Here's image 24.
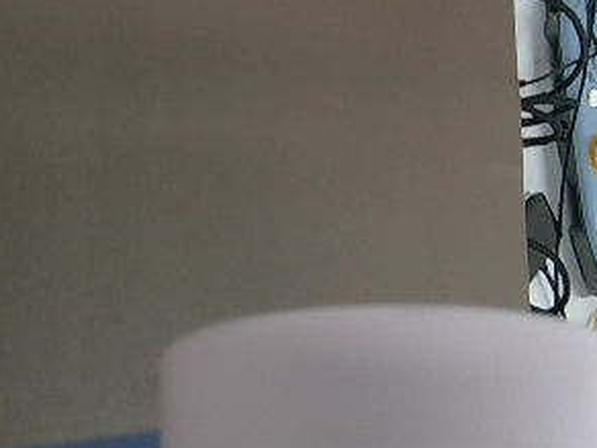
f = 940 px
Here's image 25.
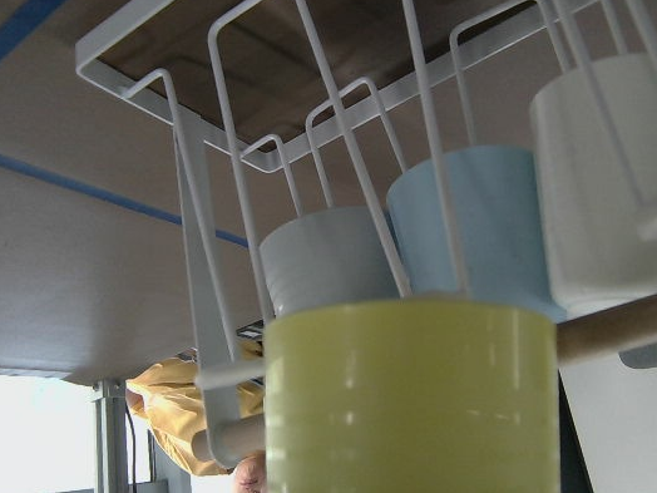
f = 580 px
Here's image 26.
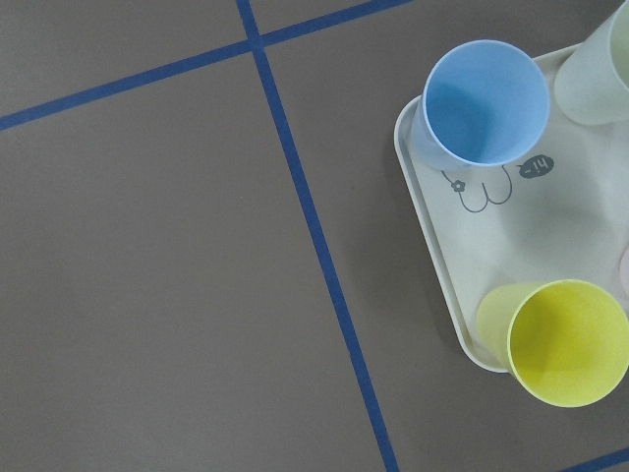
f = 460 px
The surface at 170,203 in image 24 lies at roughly 0.414 meters from the camera.
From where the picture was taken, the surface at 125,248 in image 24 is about 0.399 meters away.
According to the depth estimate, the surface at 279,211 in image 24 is 0.458 meters from the camera.
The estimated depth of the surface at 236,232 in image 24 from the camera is 0.440 meters.
